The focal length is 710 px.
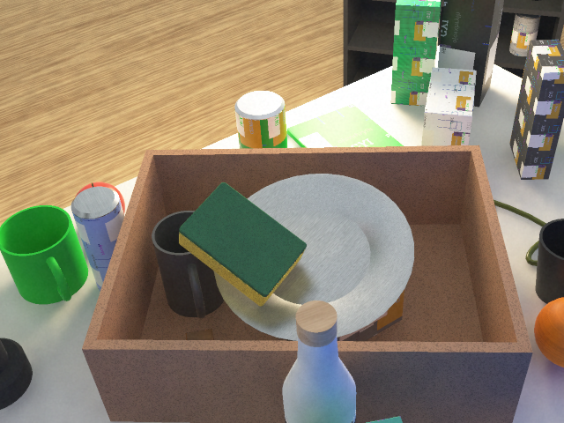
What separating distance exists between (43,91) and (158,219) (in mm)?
1970

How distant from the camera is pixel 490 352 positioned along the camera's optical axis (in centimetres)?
61.6

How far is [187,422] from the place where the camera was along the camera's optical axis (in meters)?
0.718

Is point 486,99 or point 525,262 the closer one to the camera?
point 525,262

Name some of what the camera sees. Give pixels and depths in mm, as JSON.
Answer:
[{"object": "sponge", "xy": [241, 243], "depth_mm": 705}, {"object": "box", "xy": [448, 107], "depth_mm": 973}, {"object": "plate", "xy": [337, 256], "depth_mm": 752}, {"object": "can", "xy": [98, 226], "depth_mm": 772}]

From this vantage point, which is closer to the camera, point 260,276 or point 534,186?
point 260,276

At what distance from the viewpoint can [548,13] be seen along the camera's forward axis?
1.843 m

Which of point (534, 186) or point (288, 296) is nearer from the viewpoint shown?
point (288, 296)

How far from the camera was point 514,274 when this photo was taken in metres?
0.842

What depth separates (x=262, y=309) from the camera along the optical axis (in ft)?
2.350

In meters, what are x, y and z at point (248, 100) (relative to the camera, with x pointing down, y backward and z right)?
(-0.147, -0.934, -0.045)

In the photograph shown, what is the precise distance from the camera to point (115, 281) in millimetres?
707

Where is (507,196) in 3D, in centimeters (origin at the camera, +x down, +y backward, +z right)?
(-1.9, -94.5, 30.0)

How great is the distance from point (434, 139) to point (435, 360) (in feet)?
1.447

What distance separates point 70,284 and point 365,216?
360 millimetres

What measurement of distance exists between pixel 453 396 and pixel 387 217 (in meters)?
0.200

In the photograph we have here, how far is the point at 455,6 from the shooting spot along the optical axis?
40.09 inches

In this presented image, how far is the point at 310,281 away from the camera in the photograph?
2.418 ft
